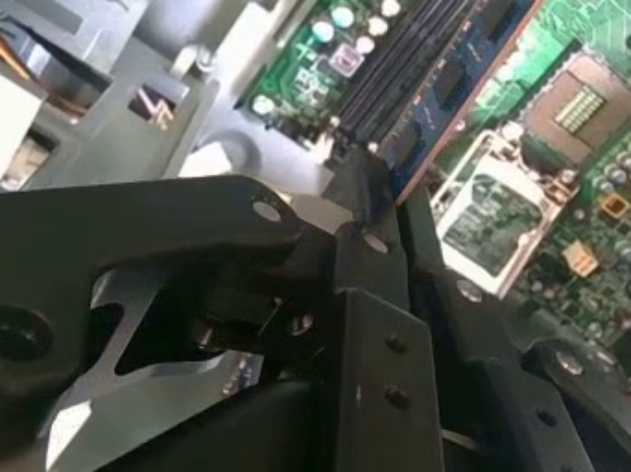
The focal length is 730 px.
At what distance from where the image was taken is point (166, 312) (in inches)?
4.16

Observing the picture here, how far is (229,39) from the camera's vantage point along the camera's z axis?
303 millimetres

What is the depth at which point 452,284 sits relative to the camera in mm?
125

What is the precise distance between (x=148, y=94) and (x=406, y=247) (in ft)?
0.57

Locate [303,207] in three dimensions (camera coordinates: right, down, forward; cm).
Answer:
(-0.2, -0.5, 12.9)

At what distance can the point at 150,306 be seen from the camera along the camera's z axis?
101mm

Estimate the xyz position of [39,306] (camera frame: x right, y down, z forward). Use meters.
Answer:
(-0.027, 0.007, 0.074)

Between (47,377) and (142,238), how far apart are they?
0.03 m

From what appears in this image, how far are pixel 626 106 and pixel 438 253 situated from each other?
0.21m

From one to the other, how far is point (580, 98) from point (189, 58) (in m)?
0.17

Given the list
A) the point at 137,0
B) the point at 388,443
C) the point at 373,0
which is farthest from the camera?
the point at 373,0

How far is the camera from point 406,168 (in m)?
0.15

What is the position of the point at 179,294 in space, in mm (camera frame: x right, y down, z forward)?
(-19, 8, 104)

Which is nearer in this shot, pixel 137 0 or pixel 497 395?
pixel 497 395

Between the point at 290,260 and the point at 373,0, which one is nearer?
the point at 290,260

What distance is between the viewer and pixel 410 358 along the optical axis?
3.53 inches

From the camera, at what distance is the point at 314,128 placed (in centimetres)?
31.4

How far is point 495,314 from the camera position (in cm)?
12.0

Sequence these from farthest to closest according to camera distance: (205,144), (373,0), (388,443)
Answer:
(205,144)
(373,0)
(388,443)

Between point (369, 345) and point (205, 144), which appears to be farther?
point (205, 144)

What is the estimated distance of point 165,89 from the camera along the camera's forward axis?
29.0cm

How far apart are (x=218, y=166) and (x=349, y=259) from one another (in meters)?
0.20

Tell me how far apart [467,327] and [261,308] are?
32 mm
